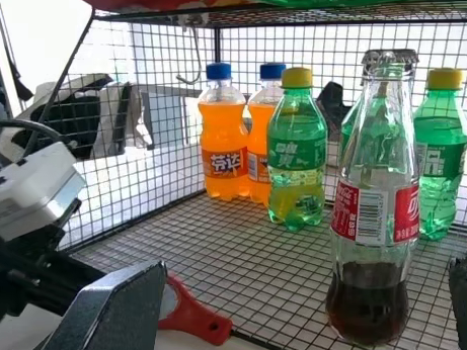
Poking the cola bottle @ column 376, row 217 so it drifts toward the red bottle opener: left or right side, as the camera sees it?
right
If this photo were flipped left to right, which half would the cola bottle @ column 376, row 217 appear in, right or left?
left
